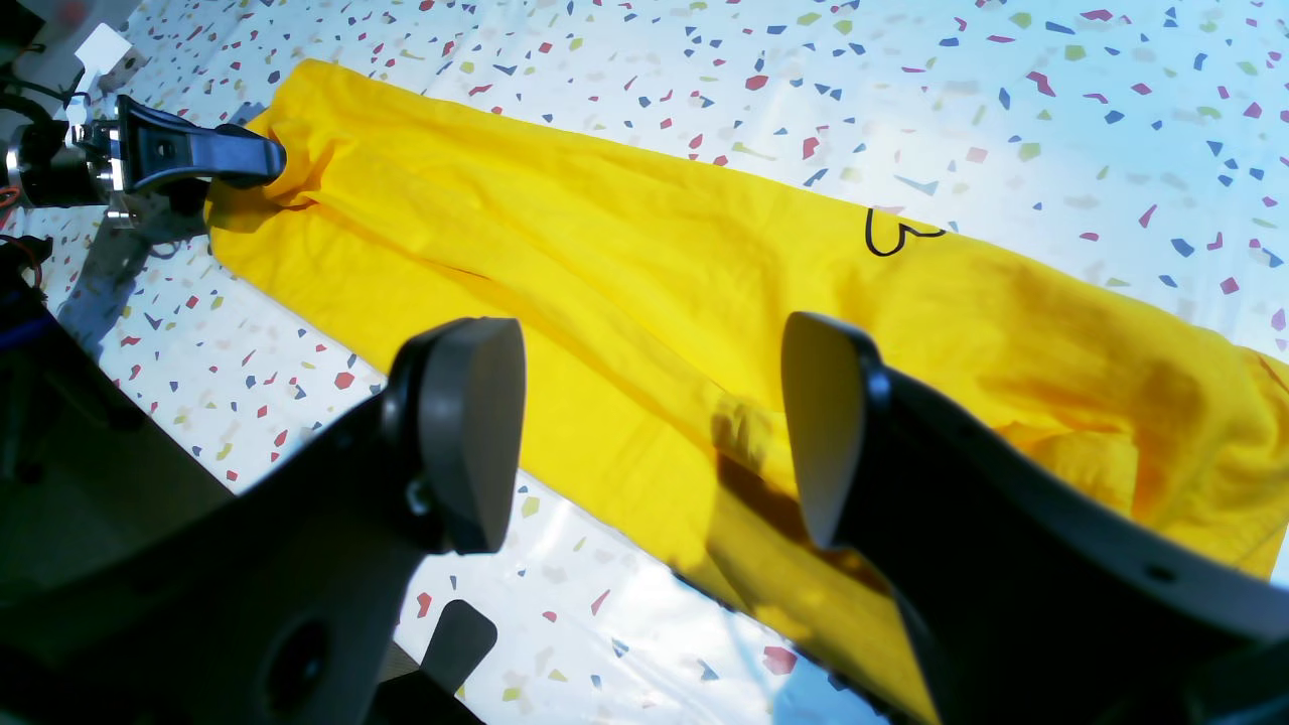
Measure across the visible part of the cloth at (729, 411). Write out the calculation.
Real size ≈ 21.8 cm
Opposite edges: (670, 565), (814, 195)
Size in the image = √((814 - 670)² + (565 - 195)²) = 397 px
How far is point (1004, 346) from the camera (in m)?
0.267
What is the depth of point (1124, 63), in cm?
30.5
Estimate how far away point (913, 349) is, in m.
0.279
